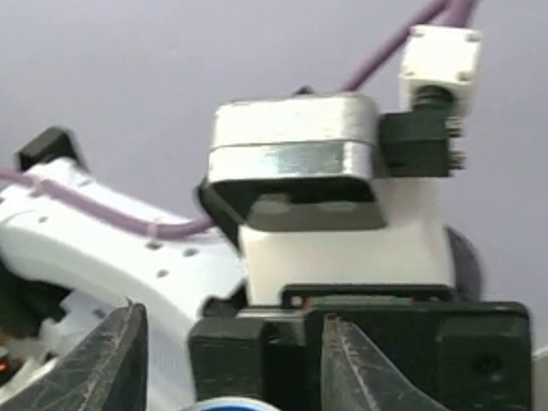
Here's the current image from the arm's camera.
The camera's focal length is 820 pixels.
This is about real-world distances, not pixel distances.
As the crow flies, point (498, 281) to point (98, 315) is 427 mm.
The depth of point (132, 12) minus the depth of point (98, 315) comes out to 216 mm.
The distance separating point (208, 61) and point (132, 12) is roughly 81 mm.
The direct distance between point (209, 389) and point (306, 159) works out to 71 mm.
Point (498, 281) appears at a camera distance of 795 mm.
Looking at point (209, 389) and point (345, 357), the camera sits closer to point (345, 357).
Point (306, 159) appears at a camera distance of 197 mm.
